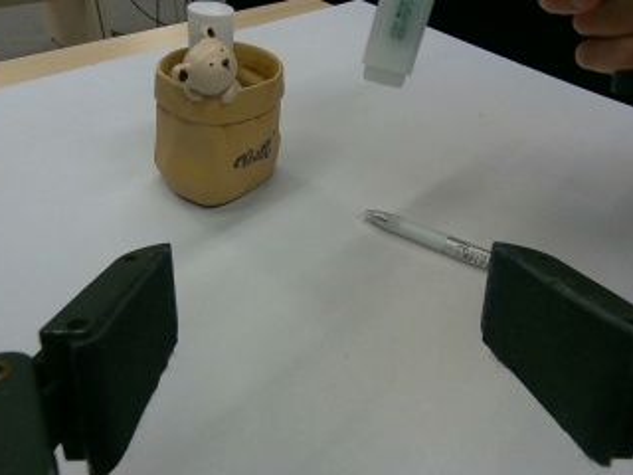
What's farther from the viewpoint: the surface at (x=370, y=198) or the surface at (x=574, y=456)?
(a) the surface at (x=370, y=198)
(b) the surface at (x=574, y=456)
a

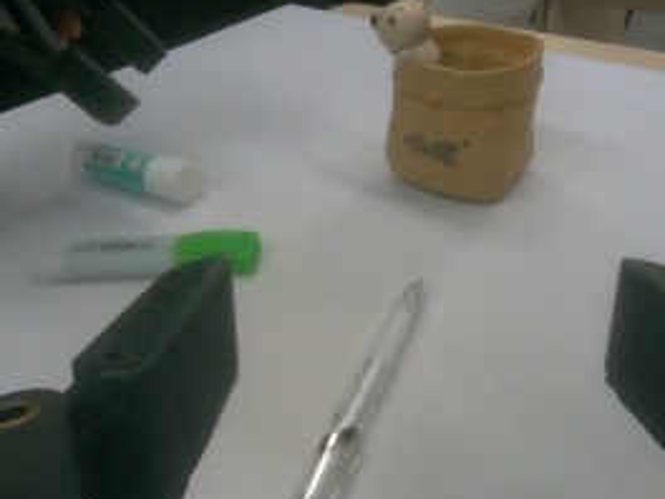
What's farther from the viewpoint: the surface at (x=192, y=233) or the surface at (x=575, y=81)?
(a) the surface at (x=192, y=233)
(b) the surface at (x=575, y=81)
b

